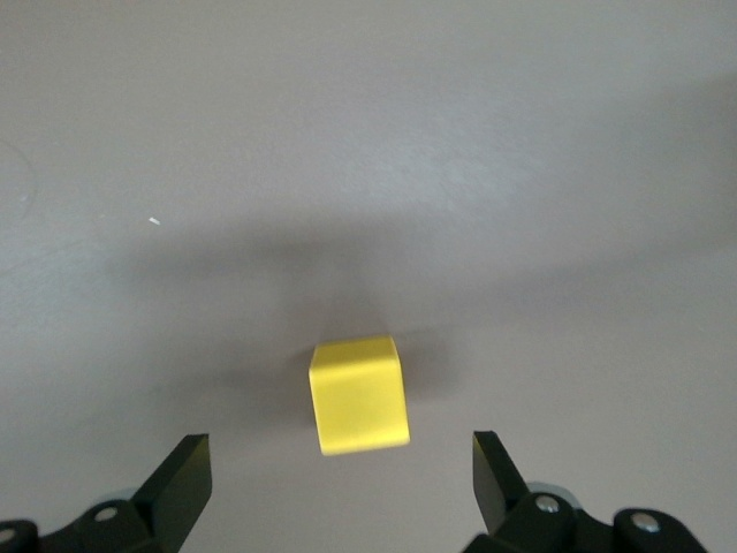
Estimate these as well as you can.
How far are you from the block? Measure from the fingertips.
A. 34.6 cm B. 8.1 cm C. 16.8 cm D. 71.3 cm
B.

